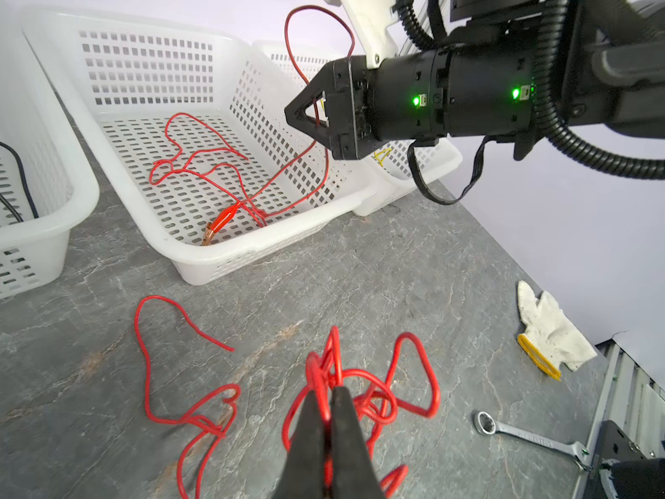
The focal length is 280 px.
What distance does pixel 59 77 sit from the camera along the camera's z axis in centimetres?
23.3

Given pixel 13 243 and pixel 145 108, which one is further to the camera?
pixel 145 108

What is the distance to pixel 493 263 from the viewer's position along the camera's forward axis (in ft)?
1.84

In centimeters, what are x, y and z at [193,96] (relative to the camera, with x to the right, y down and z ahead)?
(-21.9, -22.4, 43.2)

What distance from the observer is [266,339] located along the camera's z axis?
28.8 centimetres

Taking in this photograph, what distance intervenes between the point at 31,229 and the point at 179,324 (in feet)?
0.44

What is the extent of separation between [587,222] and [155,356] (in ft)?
2.40

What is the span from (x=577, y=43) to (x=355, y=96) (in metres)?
0.12

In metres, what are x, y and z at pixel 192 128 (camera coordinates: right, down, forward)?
(-0.213, -0.171, 0.417)

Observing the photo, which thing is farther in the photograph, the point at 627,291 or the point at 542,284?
the point at 542,284

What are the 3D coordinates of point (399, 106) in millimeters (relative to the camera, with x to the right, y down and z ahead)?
(47, -93, 199)

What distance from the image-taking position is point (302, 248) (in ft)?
1.25

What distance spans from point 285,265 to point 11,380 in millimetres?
242

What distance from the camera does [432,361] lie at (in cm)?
36.2

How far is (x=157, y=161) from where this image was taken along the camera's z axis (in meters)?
0.35

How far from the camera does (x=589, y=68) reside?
14.2 cm

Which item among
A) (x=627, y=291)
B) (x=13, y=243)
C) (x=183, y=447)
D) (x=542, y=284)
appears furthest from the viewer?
(x=542, y=284)

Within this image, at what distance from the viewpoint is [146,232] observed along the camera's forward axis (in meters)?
0.18

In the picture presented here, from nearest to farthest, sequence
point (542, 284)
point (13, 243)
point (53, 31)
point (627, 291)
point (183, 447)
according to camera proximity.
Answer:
point (13, 243) < point (183, 447) < point (53, 31) < point (627, 291) < point (542, 284)

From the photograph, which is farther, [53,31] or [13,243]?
[53,31]

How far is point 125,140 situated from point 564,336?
2.307 ft

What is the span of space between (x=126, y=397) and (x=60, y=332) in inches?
2.92

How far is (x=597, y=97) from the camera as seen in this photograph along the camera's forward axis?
0.474 ft
